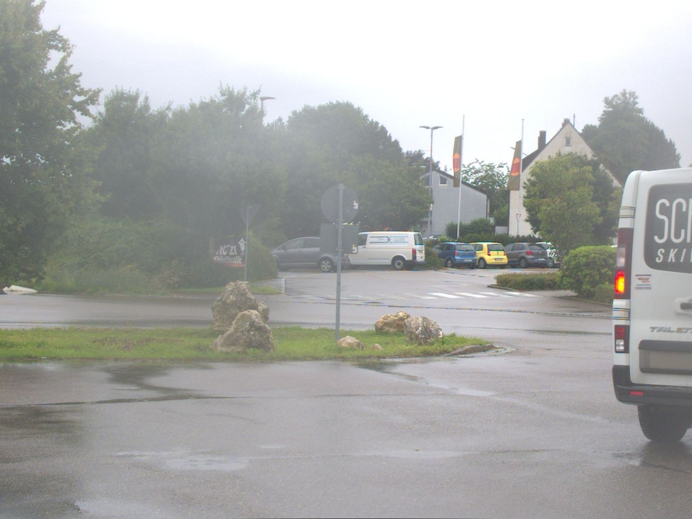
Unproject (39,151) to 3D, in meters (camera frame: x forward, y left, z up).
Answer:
(21.83, 4.51, 1.58)

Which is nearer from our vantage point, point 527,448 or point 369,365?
point 527,448

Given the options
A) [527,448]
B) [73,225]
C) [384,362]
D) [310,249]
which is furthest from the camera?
[310,249]

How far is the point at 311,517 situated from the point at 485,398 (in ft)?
20.7

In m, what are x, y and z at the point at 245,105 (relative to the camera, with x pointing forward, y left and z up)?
(48.59, 3.31, 5.02)

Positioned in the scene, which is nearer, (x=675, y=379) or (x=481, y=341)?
(x=675, y=379)

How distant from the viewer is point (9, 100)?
20.9 metres

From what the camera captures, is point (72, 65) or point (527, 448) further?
point (72, 65)

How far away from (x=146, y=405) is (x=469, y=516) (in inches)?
211

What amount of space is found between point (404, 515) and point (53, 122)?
48.3ft

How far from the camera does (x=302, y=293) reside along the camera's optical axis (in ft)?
150

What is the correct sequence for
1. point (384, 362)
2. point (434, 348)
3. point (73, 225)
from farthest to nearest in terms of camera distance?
point (73, 225), point (434, 348), point (384, 362)

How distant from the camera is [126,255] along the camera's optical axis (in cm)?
4958

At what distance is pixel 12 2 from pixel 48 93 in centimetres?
136

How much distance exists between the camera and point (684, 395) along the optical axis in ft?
31.8

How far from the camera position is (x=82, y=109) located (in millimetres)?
23290

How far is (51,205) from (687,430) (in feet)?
44.8

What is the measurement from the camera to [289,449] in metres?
10.3

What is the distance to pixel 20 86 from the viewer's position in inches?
821

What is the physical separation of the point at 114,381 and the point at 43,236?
836cm

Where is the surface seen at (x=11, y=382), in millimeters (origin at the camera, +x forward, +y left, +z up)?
(14358, 3234, -1188)

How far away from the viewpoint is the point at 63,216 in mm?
22211

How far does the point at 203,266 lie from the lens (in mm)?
48463
